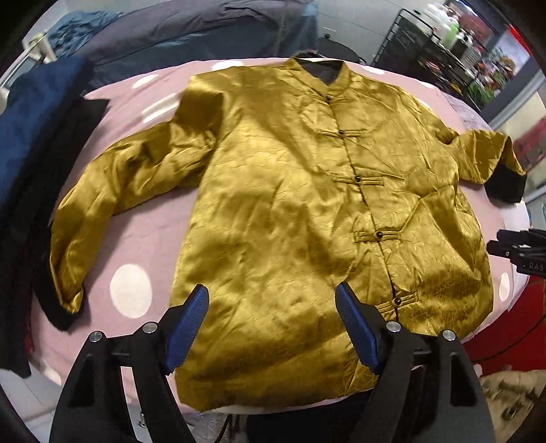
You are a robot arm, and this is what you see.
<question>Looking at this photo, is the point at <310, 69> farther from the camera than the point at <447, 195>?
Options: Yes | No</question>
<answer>Yes</answer>
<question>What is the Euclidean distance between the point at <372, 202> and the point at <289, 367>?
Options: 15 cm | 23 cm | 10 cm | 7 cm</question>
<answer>23 cm</answer>
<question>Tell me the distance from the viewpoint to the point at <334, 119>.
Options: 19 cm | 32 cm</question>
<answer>32 cm</answer>
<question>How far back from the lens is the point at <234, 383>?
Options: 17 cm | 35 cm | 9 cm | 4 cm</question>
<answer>17 cm</answer>
